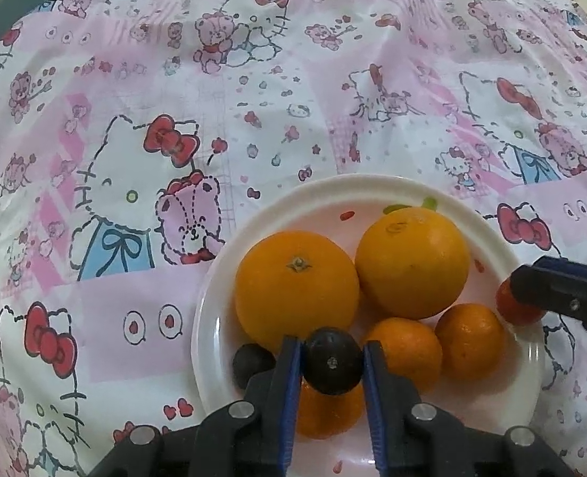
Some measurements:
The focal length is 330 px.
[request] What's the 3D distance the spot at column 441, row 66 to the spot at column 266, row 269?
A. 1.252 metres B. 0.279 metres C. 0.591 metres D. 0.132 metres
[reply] B
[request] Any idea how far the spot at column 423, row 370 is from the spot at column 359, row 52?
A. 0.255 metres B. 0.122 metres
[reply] A
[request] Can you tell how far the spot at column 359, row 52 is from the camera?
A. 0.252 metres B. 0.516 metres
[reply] A
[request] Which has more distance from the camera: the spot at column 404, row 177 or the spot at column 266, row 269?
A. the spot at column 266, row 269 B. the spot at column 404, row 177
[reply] B
